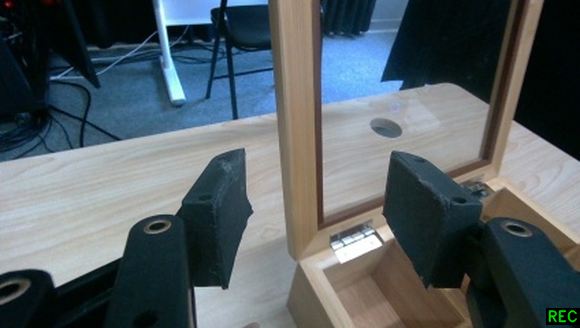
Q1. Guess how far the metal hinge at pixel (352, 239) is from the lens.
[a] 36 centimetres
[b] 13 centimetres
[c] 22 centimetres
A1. c

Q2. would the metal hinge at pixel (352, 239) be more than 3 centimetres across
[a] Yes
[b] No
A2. b

